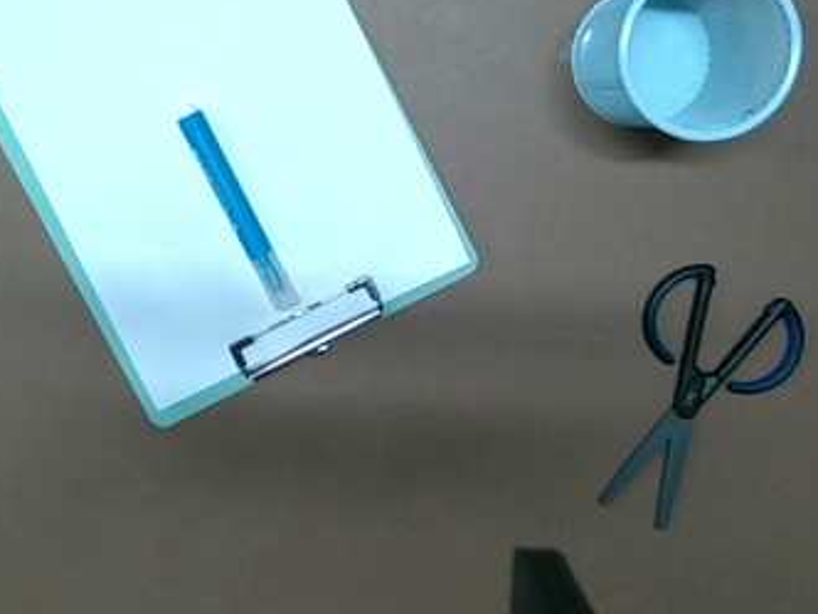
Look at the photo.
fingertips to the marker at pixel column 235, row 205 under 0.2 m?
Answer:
no
